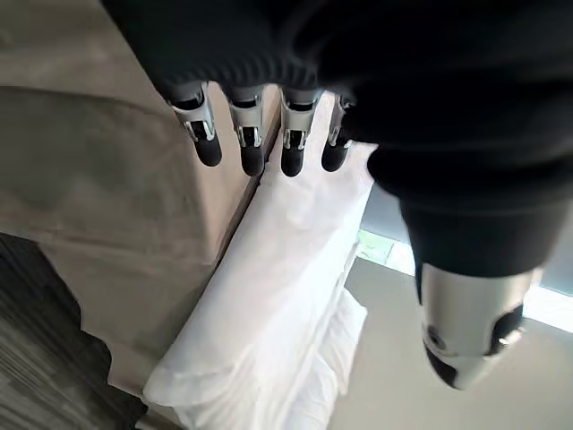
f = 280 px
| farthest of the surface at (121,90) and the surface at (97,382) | The surface at (97,382) |
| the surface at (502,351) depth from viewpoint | 7 cm |
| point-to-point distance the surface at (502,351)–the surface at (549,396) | 152 cm |
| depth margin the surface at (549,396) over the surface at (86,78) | 87 cm |
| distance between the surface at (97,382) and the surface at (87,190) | 72 cm |
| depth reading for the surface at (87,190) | 29 cm |
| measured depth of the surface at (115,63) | 21 cm |
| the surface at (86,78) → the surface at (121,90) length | 3 cm |
